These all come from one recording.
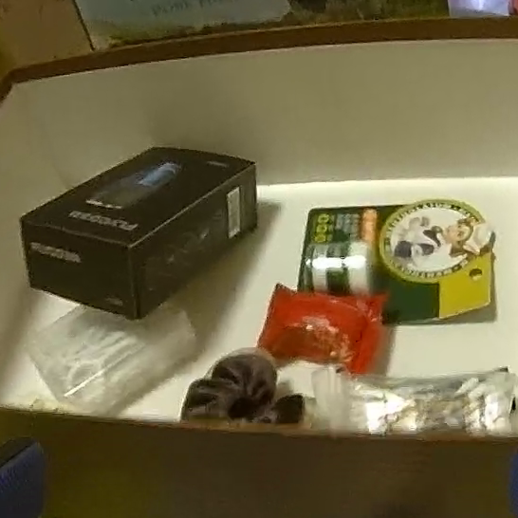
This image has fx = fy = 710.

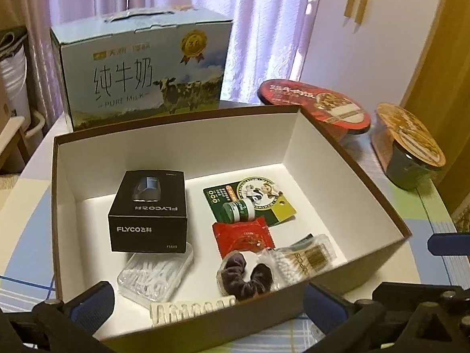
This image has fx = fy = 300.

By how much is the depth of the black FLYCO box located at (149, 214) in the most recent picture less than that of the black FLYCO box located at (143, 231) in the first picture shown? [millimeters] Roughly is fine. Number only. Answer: 56
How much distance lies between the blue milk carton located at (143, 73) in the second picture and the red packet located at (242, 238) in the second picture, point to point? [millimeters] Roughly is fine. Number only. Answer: 272
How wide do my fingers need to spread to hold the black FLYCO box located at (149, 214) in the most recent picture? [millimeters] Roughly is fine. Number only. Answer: 78
